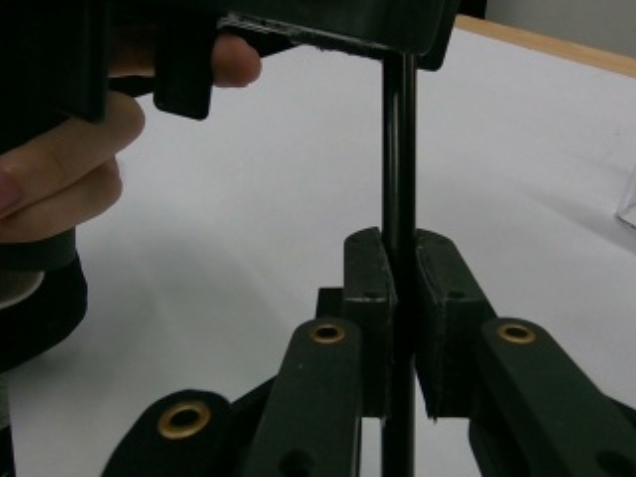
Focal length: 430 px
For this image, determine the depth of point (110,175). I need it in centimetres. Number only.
16.4
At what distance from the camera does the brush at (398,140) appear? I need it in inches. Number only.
3.1
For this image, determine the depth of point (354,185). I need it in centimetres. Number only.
30.2
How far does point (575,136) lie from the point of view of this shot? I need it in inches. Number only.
12.1
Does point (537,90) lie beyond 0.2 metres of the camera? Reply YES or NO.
YES
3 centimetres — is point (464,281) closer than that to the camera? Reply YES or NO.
NO
